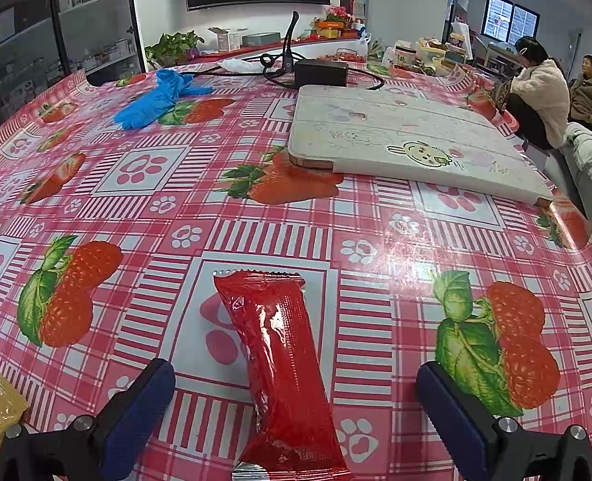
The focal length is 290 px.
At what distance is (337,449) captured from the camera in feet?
0.248

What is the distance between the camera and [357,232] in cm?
15.9

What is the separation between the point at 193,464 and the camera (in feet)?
0.257

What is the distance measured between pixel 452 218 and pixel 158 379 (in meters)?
0.188

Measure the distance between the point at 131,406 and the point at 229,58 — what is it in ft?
7.330

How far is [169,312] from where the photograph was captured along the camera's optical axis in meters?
0.123

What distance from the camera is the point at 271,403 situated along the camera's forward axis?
8.3 centimetres

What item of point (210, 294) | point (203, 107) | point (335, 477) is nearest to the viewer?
point (335, 477)

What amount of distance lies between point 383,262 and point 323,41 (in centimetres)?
310.1

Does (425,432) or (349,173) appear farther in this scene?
(349,173)

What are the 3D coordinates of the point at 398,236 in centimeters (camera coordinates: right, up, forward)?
(5.9, 0.3, 15.8)

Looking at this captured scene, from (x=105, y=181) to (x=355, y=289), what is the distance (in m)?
0.217

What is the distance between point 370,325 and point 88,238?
0.182 m

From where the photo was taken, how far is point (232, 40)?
1.830 metres

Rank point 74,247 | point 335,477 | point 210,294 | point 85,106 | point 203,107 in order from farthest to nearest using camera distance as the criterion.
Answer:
point 85,106
point 203,107
point 74,247
point 210,294
point 335,477

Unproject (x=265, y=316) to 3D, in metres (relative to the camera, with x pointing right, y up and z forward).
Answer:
(-0.011, -0.028, 0.106)

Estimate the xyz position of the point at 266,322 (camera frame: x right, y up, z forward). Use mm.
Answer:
(-11, -30, 104)

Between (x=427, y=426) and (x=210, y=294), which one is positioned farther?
(x=210, y=294)

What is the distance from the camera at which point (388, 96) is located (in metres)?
0.303

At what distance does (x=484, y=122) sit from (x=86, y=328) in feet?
1.409

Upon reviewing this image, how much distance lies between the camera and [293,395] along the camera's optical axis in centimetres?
8.5

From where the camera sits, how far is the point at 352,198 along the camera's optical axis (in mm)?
181

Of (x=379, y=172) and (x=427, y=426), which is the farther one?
(x=379, y=172)
